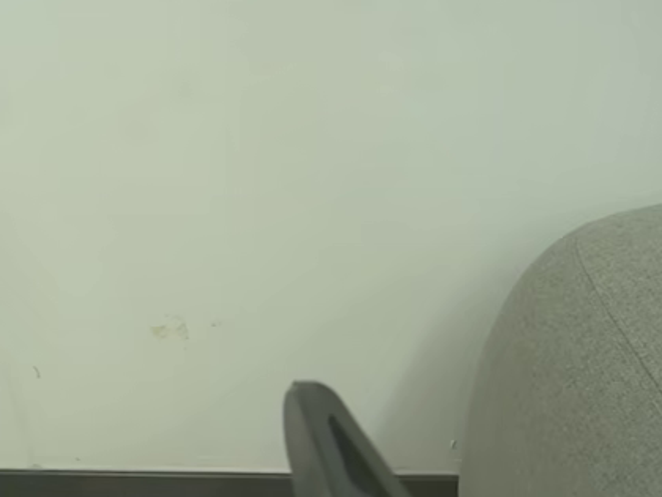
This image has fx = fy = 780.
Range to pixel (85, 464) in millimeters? 694
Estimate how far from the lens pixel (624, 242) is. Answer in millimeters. 479
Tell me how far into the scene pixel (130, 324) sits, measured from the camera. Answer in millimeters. 627
